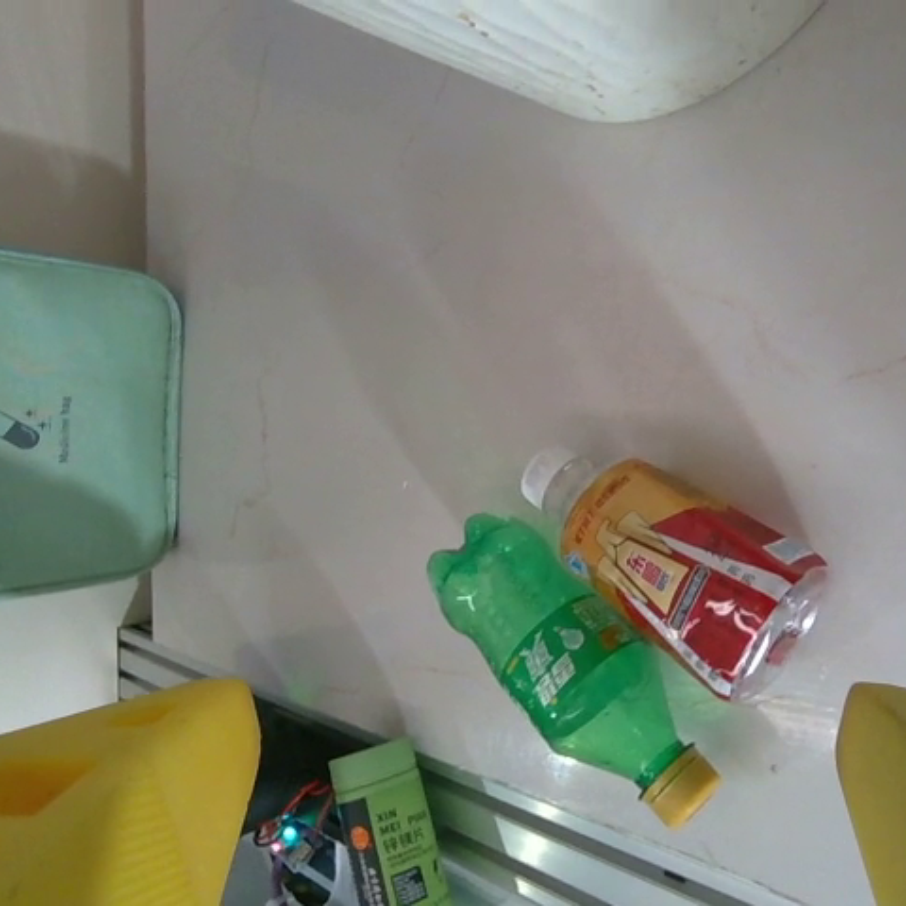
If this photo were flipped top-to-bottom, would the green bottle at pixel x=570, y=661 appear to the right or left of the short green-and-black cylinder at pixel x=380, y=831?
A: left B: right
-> B
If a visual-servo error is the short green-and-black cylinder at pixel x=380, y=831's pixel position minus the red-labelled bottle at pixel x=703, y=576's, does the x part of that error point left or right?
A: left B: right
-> A
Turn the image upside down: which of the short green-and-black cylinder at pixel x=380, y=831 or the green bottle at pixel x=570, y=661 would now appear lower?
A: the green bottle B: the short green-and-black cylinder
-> A
